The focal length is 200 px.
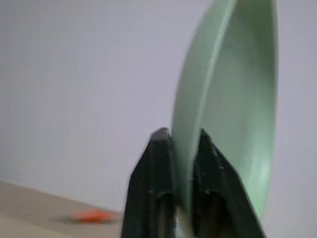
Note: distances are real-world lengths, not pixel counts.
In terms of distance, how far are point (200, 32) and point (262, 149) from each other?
16.5 cm

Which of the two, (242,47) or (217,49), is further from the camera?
(242,47)

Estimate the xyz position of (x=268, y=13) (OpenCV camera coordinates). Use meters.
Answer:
(0.080, -0.074, 0.136)

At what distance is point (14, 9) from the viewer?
81.6 centimetres

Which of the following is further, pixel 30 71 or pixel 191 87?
pixel 30 71

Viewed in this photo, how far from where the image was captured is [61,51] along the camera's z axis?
79.5 centimetres

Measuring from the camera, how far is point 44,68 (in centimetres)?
80.9

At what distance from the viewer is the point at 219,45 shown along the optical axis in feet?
0.213

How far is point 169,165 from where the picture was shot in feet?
0.205

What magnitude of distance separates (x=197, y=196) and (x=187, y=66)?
0.148ft

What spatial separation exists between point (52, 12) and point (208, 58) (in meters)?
0.949

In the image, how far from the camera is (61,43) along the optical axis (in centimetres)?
79.4

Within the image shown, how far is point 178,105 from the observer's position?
7.2cm

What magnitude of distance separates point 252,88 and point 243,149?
58mm

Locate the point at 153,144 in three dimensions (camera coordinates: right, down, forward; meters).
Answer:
(-0.001, 0.009, 0.070)

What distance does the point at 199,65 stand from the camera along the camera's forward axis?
0.217 ft

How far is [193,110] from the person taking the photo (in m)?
0.065

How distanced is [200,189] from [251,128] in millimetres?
153

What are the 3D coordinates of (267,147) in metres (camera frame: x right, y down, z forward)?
(0.113, 0.030, 0.197)

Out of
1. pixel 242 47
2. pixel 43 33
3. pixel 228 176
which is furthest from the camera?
pixel 43 33

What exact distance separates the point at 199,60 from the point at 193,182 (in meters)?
0.041

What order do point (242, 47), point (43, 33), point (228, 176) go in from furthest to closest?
point (43, 33)
point (242, 47)
point (228, 176)
